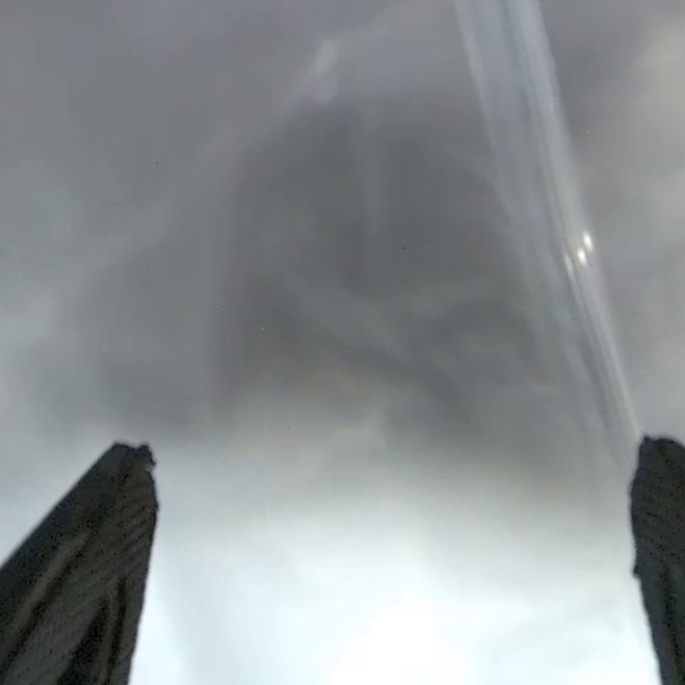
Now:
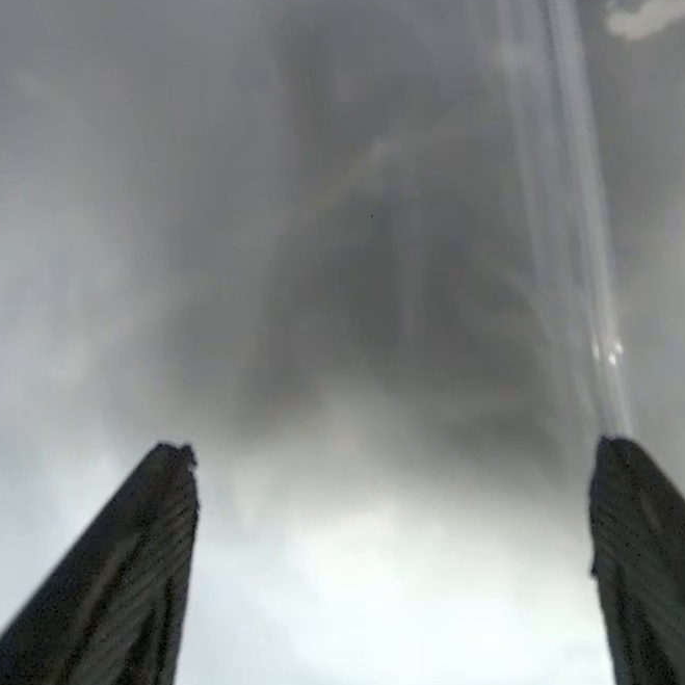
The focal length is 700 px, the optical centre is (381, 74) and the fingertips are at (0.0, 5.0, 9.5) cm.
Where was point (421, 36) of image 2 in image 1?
out of view
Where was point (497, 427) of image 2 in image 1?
[470, 316]
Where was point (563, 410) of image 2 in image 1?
[533, 291]
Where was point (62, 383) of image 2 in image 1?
[24, 344]
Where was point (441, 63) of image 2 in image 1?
out of view
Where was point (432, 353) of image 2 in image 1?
[400, 253]
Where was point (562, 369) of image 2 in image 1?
[528, 247]
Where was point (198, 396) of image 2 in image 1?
[166, 340]
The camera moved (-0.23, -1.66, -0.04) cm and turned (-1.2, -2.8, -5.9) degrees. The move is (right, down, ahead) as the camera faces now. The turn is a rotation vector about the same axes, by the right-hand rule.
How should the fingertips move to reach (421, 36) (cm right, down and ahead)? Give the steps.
In image 1: out of view, so can't triangulate
Estimated depth: about 10.2 cm
Right of the camera = (x - centre x) * depth / focal length = (421 - 381) * 10.2 / 700 = 0.6 cm
Down from the camera = (y - centre y) * depth / focal length = (36 - 74) * 10.2 / 700 = -0.6 cm
From the fingertips = (right, down, depth) - fingertips = (0.6, -0.6, 10.2) - (0.0, 5.0, 9.5) = (0.6, -5.6, 0.7) cm
Between the fingers? no
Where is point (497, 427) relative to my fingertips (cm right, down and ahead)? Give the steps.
In image 1: (470, 316)
Lens distortion: small
Without the rotation = (470, 316) rotated by (1.2, 2.8, 5.9) degrees = (480, 311)
Shift in y = 311 - 427 = -116 px
Pixels from centre = 311 - 74 = 237 px
Depth = (focal length * move down - pixels from centre * move ahead) / shift = (700 * (-1.66) - 237 * (-0.04)) / (-116) = (-1162 - (-9.48)) / (-116) = -1152.52 / (-116) = 9.9 cm
Right of the camera: about 1.7 cm
Down from the camera: about 4.7 cm
From the fingertips = (right, down, depth) - fingertips = (1.7, 4.7, 9.9) - (0.0, 5.0, 9.5) = (1.7, -0.3, 0.4) cm
Between the fingers? maybe
